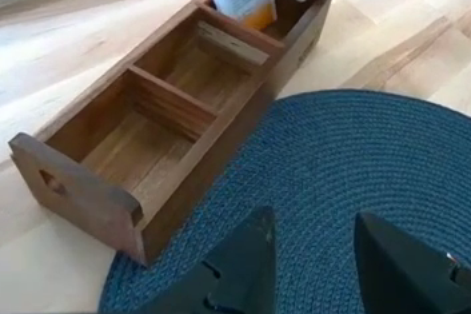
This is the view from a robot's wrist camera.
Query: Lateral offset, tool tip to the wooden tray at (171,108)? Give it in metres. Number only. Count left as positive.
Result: 0.080
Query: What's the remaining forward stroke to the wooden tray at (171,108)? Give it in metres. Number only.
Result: 0.167
